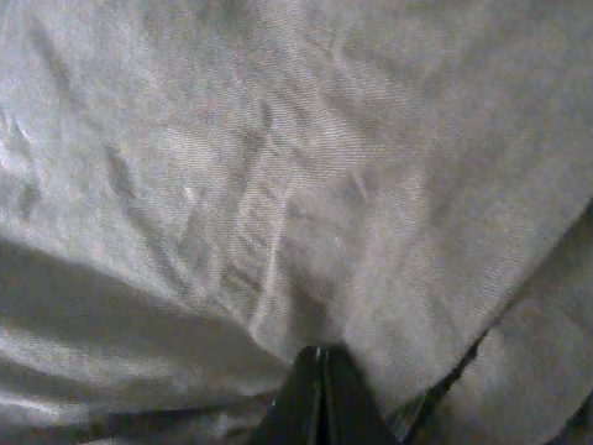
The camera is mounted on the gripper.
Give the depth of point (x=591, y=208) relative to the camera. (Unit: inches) It's about 2.9 in away.
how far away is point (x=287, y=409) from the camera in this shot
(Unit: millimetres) I'd say 64 mm.
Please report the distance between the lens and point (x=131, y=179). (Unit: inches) Estimated at 5.3 in.
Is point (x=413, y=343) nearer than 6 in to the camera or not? yes
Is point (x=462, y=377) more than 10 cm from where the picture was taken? no
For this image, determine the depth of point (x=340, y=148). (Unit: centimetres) It's about 9.7 cm away.
